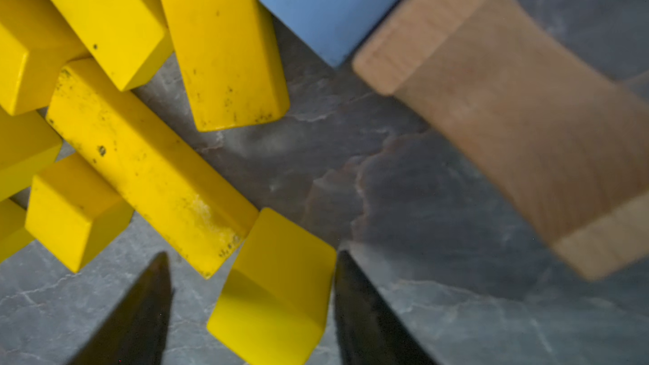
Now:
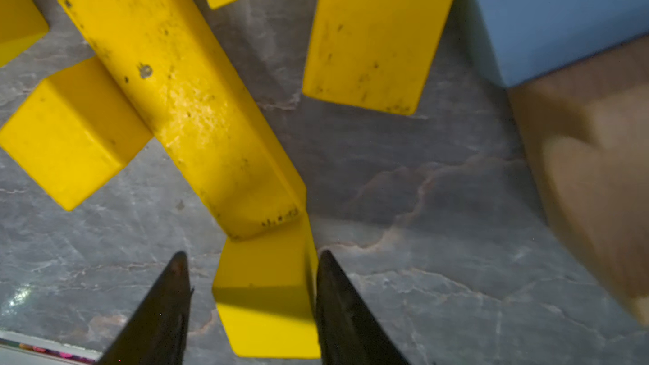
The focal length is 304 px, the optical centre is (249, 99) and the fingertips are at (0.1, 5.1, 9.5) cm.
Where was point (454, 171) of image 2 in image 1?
[378, 160]
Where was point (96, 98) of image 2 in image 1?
[73, 179]
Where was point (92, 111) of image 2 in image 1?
[68, 189]
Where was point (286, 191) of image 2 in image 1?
[223, 218]
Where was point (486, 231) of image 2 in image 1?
[450, 217]
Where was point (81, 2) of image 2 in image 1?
[57, 117]
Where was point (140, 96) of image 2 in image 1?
[105, 170]
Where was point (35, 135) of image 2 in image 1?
[42, 217]
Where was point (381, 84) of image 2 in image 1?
[240, 102]
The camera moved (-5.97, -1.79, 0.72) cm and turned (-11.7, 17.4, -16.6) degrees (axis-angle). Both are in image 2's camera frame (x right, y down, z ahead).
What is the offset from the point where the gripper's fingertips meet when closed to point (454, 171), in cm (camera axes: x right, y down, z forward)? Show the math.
Same point in image 1: (378, 160)
Lens distortion: small
With the camera's turn undone = (378, 160) rotated by (11.7, -17.4, 16.6) degrees = (266, 114)
Disparity in x = 266 - 454 = -188 px
Pixels from centre = 266 - 249 = 17 px
Depth = (focal length · move right - pixels from centre · move ahead) / disparity = (304 · (-5.97) - 17 · 0.72) / (-188) = (-1814.88 - 12.24) / (-188) = -1827.12 / (-188) = 9.7 cm
Right of the camera = (x - centre x) · depth / focal length = (454 - 249) · 9.7 / 304 = 6.5 cm
Down from the camera = (y - centre y) · depth / focal length = (171 - 99) · 9.7 / 304 = 2.3 cm
Offset = (right, down, depth) - fingertips = (6.5, 2.3, 9.7) - (0.1, 5.1, 9.5) = (6.4, -2.8, 0.2) cm
Between the fingers? no
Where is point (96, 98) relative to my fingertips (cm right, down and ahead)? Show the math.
Same point in image 1: (73, 179)
Lens distortion: small
With the camera's turn undone = (73, 179) rotated by (11.7, -17.4, 16.6) degrees = (-88, 46)
Disparity in x = -88 - 96 = -184 px
Pixels from centre = -88 - 249 = -337 px
Depth = (focal length · move right - pixels from centre · move ahead) / disparity = (304 · (-5.97) - (-337) · 0.72) / (-184) = (-1814.88 - (-242.64)) / (-184) = -1572.24 / (-184) = 8.5 cm
Right of the camera = (x - centre x) · depth / focal length = (96 - 249) · 8.5 / 304 = -4.3 cm
Down from the camera = (y - centre y) · depth / focal length = (98 - 99) · 8.5 / 304 = 0.0 cm
Offset = (right, down, depth) - fingertips = (-4.3, 0.0, 8.5) - (0.1, 5.1, 9.5) = (-4.4, -5.1, -1.0) cm
Between the fingers? no
